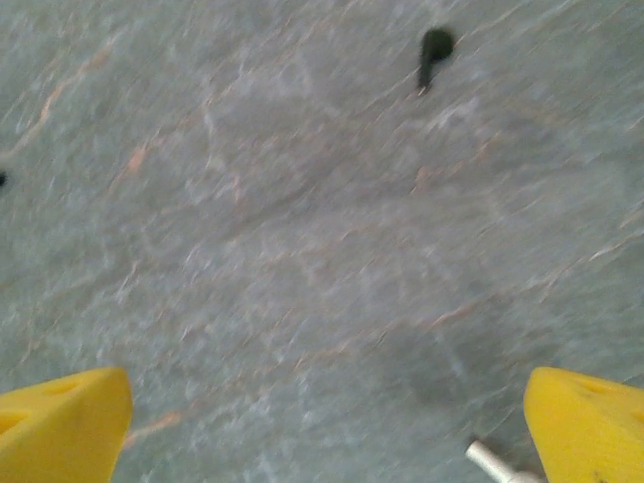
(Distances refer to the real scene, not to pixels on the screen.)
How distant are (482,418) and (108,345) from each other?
224 mm

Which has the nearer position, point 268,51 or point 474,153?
point 474,153

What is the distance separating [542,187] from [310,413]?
156mm

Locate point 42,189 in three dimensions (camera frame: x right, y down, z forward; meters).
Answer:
(-0.216, -0.037, 0.297)

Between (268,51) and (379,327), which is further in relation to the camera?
(268,51)

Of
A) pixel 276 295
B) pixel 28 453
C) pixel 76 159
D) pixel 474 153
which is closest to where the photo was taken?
pixel 28 453

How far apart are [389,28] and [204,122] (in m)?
0.126

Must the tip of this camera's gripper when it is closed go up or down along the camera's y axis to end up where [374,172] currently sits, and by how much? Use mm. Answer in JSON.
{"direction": "up", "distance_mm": 70}

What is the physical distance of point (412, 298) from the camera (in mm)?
190

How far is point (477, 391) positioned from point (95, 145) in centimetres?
29.4

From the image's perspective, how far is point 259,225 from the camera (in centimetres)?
22.6

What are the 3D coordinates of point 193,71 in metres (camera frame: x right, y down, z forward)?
(-0.089, -0.111, 0.262)

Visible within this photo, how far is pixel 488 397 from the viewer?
0.172 m

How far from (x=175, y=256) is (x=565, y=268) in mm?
210

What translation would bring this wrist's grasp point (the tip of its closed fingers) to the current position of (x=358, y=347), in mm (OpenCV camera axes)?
(16, 19, 102)

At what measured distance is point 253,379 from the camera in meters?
0.213

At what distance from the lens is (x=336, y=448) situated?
0.629ft

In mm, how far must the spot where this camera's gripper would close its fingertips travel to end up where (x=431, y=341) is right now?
104

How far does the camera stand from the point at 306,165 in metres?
0.221

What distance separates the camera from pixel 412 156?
0.658ft

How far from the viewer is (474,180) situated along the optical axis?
18.8 centimetres

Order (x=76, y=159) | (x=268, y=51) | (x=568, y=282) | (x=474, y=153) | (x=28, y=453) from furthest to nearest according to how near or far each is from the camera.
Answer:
(x=76, y=159) → (x=268, y=51) → (x=474, y=153) → (x=568, y=282) → (x=28, y=453)

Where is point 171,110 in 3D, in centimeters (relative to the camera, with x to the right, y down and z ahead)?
(-10.4, -8.6, 26.3)

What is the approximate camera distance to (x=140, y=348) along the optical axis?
24.2 cm

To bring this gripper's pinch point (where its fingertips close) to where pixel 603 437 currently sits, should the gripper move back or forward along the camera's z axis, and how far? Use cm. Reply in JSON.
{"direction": "back", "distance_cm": 2.5}

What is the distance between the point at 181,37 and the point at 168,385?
0.754ft

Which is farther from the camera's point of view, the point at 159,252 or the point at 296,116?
the point at 159,252
